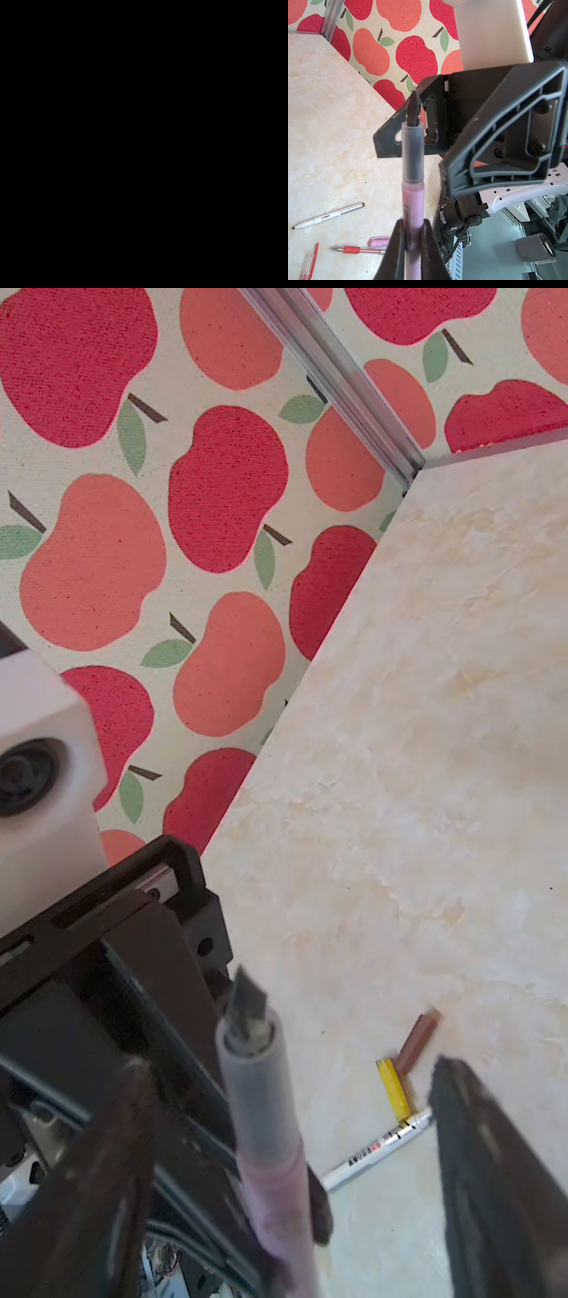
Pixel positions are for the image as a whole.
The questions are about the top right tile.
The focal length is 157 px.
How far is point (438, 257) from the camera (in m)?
0.065
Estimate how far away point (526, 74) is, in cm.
8.0
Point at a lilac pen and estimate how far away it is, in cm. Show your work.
Location: (412, 206)
Opposite edges: (402, 190), (424, 190)
Size in pixels = 424 - 402 = 22 px
Physical size ≈ 1.1 cm
Depth = focal length × physical size / size in pixels = 157 × 1.1 / 22 = 7.9 cm
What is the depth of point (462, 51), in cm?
12.2
